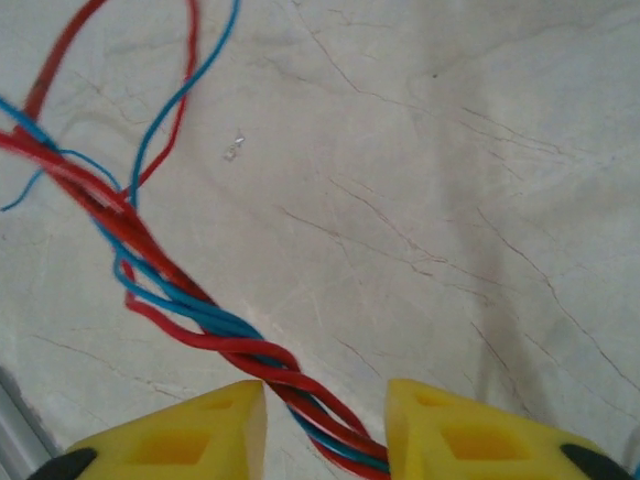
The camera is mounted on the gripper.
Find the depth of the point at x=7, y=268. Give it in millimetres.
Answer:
227 millimetres.
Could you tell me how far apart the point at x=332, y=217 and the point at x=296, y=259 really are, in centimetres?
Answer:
2.0 centimetres.
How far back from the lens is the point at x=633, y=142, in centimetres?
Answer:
11.4 centimetres.
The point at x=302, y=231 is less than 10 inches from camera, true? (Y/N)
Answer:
Y.
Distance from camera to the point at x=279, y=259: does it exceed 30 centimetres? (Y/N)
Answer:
N.
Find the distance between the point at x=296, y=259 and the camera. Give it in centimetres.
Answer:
15.5 centimetres.
